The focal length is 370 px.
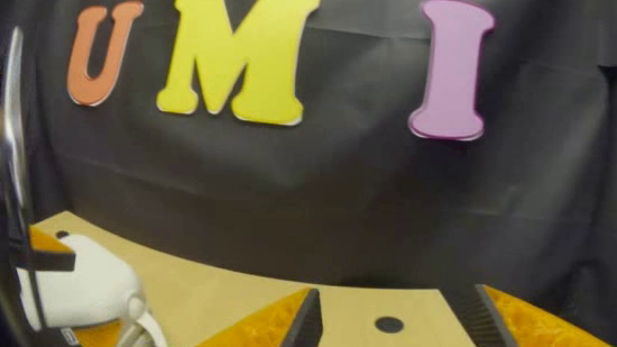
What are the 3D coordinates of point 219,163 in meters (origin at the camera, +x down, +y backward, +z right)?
(-0.026, -0.819, -0.203)

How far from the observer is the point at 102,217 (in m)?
0.911

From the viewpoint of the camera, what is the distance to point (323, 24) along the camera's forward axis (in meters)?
0.743

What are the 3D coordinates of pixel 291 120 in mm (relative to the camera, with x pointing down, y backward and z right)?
(-128, -782, -39)

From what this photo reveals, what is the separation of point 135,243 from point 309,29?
0.762 metres

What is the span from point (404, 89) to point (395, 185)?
0.787 feet

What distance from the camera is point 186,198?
85.5 centimetres

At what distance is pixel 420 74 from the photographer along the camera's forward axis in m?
0.735

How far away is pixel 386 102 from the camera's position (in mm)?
748

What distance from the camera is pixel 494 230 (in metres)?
0.803

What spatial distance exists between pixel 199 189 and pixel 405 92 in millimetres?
529

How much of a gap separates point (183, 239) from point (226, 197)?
18.2cm

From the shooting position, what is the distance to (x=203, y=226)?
86.6 cm

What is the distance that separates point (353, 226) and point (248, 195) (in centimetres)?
25.2

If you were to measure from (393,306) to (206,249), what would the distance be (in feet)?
1.542

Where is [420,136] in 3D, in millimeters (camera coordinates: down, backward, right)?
(-93, -767, 240)

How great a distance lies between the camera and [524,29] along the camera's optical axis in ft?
2.368

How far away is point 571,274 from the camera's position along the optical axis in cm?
82.3
